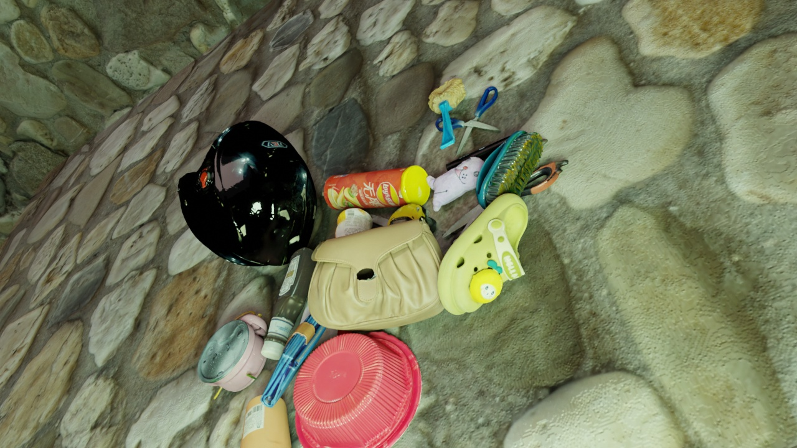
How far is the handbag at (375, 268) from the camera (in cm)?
81.5
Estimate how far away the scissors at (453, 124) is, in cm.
105.5
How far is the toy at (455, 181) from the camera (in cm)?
94.1
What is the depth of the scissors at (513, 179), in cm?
87.6
